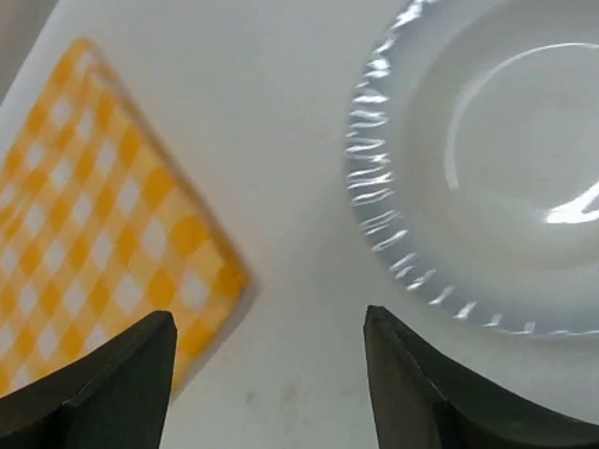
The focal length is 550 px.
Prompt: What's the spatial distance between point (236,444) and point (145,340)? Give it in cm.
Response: 25.2 centimeters.

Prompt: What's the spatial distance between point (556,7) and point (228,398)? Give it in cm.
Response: 28.7 centimeters.

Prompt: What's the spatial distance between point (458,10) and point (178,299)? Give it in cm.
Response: 23.9 centimeters.

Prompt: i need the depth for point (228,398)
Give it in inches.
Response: 13.8 inches.

